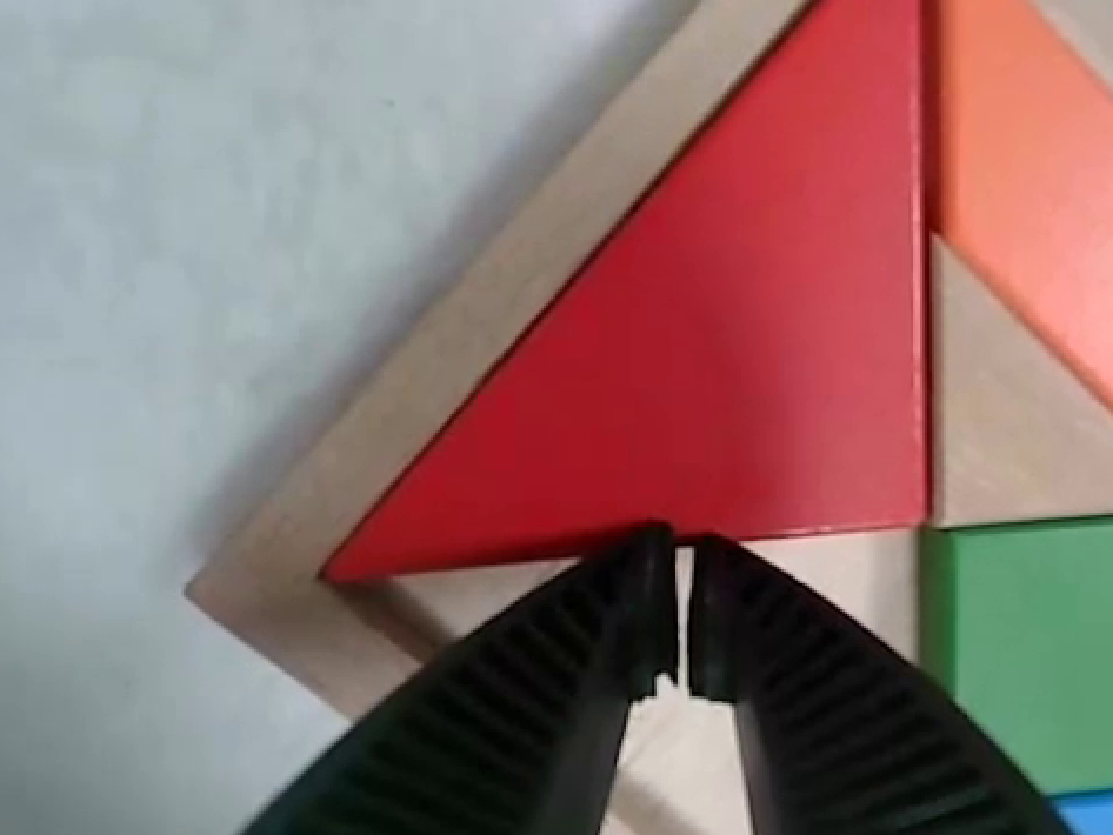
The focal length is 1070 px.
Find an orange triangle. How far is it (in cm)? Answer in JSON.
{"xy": [1057, 222], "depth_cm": 12.2}
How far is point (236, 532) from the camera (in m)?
0.116
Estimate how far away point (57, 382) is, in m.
0.118
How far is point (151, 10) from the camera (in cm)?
11.5
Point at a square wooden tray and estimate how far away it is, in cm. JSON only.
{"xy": [260, 565], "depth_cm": 11.7}
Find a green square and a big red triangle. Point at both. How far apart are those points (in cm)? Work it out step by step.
Green square: at (1069, 648), depth ≈ 13.0 cm
Big red triangle: at (728, 363), depth ≈ 12.0 cm
Gap across the image ≈ 5.4 cm
Depth gap = 13.0 - 12.0 = 1.0 cm
Distance = √(gap across the image² + depth gap²) = √(5.4² + 1.0²) = 5.5 cm
